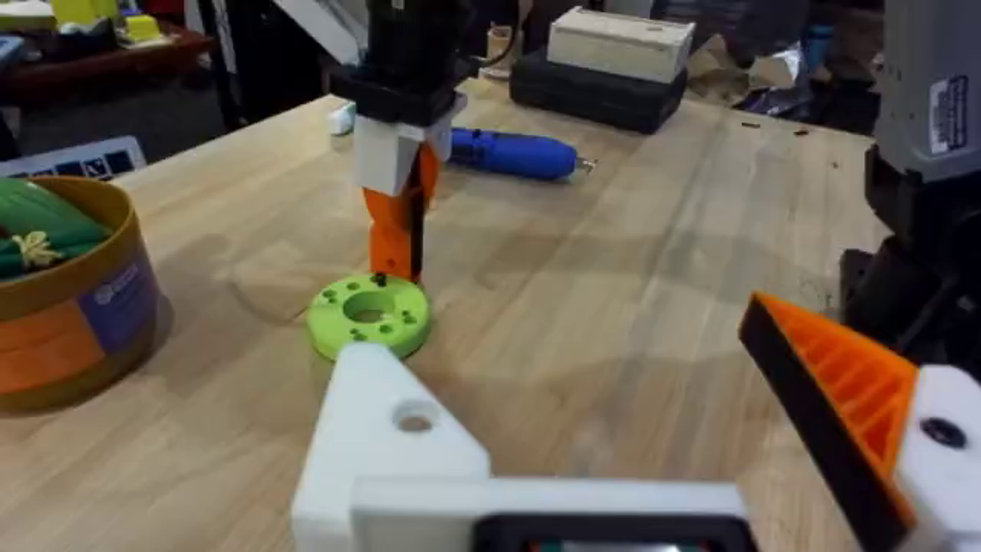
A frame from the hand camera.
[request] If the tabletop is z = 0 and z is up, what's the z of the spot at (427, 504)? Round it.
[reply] Its height is 21 cm.
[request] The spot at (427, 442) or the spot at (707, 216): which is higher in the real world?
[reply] It's the spot at (427, 442).
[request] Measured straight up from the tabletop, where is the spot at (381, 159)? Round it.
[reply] It's 13 cm up.
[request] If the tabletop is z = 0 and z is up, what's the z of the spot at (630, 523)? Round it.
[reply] Its height is 21 cm.
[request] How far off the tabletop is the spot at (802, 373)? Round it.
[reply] Its height is 19 cm.
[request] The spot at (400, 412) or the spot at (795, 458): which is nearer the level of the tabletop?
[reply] The spot at (795, 458) is lower.
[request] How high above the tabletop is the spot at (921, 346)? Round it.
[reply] Its height is 3 cm.
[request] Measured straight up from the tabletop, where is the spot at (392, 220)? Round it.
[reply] It's 7 cm up.
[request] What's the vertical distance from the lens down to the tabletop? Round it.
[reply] It's 28 cm up.
